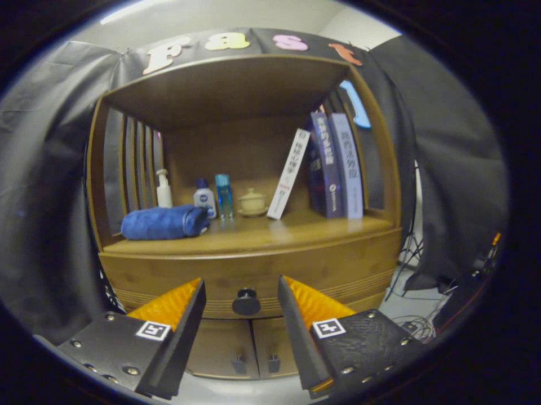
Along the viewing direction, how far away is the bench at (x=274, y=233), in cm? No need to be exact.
30 centimetres
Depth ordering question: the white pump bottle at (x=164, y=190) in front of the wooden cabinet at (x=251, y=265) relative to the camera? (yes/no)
no
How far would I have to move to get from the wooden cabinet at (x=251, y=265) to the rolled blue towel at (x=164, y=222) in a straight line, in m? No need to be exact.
0.18 metres
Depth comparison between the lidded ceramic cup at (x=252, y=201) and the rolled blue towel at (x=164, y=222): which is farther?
the lidded ceramic cup
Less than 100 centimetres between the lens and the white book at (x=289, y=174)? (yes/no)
yes
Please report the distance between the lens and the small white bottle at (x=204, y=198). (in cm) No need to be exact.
50 centimetres
